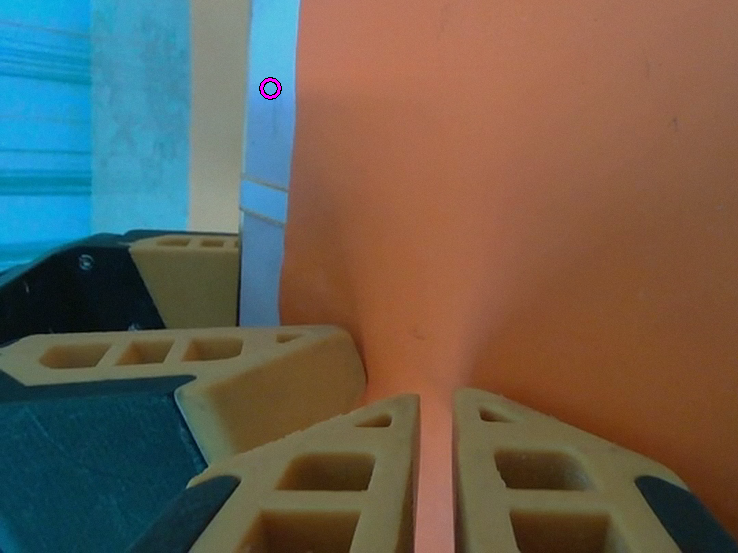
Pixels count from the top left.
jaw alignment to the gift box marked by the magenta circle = Left: 4.2 cm, up: 4.2 cm.
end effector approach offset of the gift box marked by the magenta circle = 6.5 cm.
